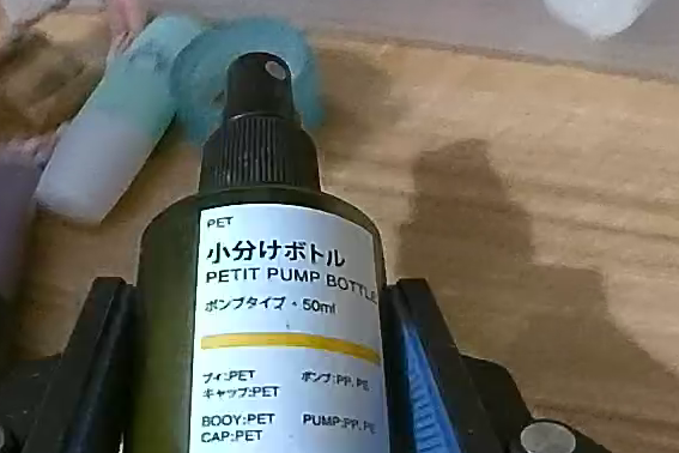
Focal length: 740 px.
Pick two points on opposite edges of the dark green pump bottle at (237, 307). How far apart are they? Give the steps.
True size ~ 3.3 cm
Edges: (143, 307), (380, 307)
Size in the image = 380 - 143 = 237 px
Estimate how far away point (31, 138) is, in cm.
20.5
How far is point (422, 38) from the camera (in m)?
0.207
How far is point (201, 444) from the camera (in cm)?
8.3
